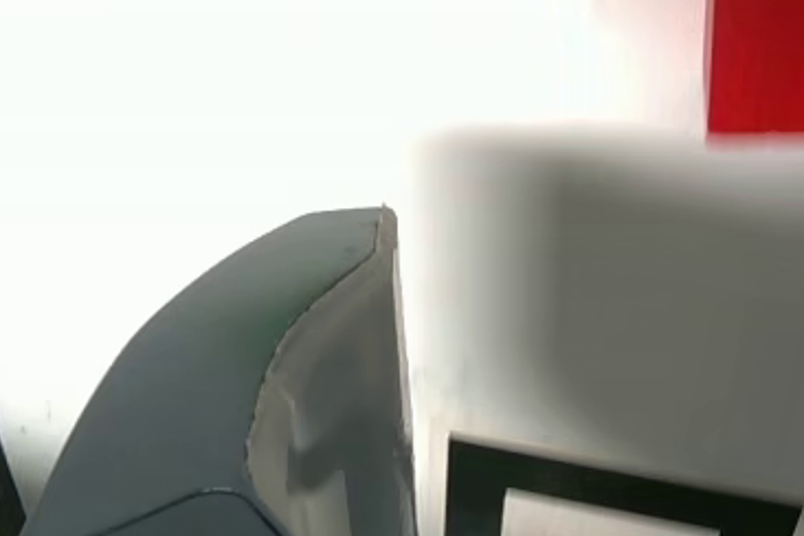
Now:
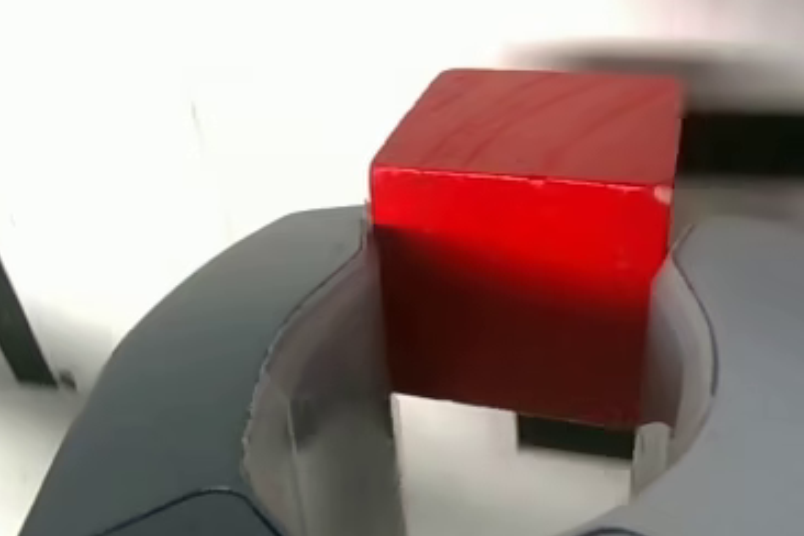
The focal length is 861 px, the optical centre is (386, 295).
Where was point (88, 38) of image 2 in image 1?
[119, 324]
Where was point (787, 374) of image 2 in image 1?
out of view
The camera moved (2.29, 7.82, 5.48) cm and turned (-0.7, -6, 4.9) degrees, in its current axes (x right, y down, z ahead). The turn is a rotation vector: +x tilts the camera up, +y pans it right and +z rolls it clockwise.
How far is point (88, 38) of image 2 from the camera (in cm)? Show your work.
Match in image 1: (119, 324)
Lens distortion: small
Without the rotation = (119, 324) rotated by (0.7, 6, -4.9) degrees = (218, 331)
Parallax in y = 331 - 38 = 293 px
Pixels from centre = 331 - 295 = 36 px
Depth = (focal length * move down - pixels from centre * move ahead) / parallax = (861 * 7.82 - 36 * 5.48) / 293 = (6733.02 - 197.28) / 293 = 6535.74 / 293 = 22.3 cm
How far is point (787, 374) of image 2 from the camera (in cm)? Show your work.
Match in image 1: out of view, so can't triangulate
Estimated depth ≈ 7.9 cm
